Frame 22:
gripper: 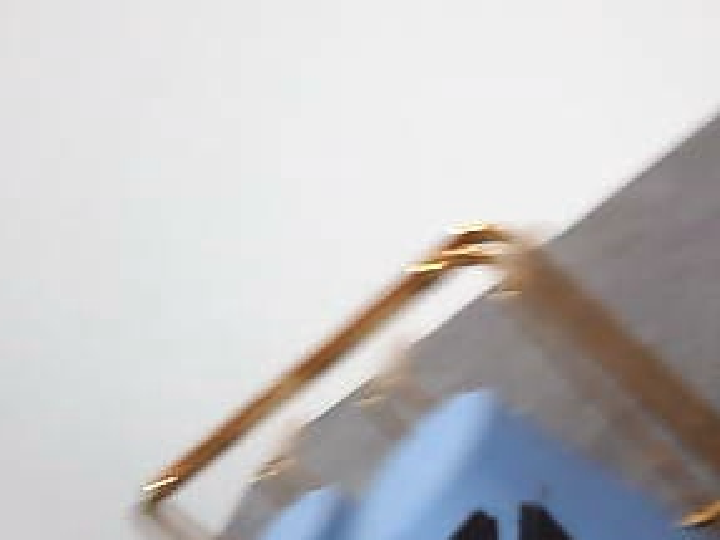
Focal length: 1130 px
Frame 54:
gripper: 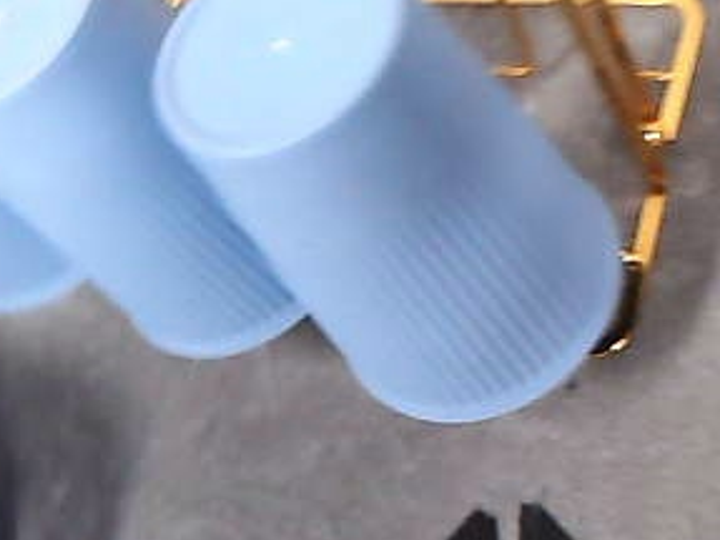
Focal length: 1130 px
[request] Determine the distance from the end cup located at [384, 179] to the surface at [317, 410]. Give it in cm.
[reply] Roughly 15.4 cm.
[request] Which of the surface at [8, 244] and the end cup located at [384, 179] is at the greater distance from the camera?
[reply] My answer is the surface at [8, 244].
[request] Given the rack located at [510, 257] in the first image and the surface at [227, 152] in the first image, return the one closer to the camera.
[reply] The rack located at [510, 257] in the first image is nearer.
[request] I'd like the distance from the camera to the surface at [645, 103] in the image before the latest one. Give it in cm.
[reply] Its depth is about 76.5 cm.
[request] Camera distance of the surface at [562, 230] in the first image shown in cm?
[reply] Close to 85.2 cm.
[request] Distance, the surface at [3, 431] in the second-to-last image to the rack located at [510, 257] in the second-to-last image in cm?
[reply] About 101.0 cm, straight-line.
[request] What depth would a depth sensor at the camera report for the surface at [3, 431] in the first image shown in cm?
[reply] It's 123.3 cm away.
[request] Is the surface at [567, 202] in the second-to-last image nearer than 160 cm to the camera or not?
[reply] Yes
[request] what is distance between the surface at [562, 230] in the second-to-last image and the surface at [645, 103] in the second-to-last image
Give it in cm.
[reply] I get 12.9 cm.
